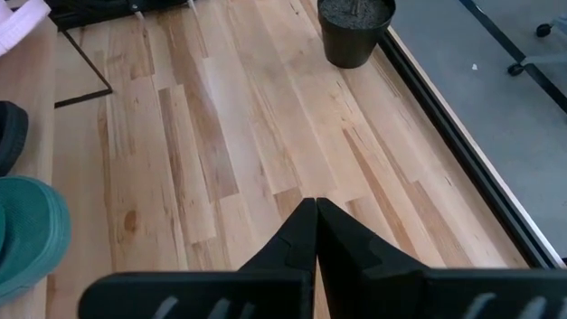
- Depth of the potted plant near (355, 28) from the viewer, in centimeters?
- approximately 45.6 centimeters
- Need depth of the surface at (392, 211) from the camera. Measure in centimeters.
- approximately 40.7 centimeters
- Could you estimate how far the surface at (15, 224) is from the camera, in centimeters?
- approximately 22.8 centimeters
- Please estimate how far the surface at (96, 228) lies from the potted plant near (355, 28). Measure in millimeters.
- approximately 481 millimeters
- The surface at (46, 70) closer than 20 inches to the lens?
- yes
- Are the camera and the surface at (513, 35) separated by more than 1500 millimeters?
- yes
